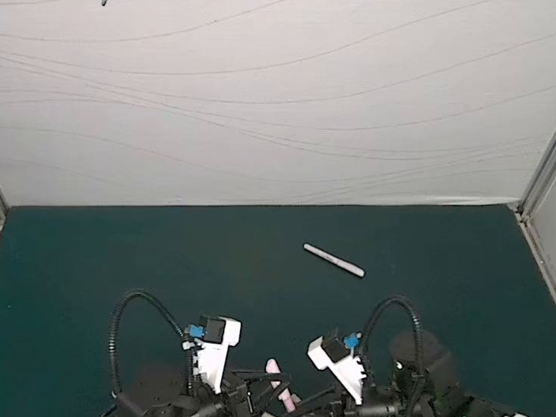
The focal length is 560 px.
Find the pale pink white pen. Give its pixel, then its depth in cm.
(336, 259), 115.0 cm
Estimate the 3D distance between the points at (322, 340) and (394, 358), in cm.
9.9
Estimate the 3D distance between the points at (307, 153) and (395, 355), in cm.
62.8
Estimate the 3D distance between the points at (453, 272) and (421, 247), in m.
0.091
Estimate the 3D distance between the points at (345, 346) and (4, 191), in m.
0.890
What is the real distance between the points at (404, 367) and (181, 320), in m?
0.272
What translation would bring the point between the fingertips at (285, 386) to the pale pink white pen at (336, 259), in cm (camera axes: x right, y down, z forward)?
13.5, -17.1, 40.3
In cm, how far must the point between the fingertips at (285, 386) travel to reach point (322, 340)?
8.5
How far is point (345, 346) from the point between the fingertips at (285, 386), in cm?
10.6
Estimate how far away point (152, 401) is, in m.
0.597
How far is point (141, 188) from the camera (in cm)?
124.1
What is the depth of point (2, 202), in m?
1.238
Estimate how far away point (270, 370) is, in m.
0.736
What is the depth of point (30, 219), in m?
1.237
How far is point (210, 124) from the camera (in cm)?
110.7
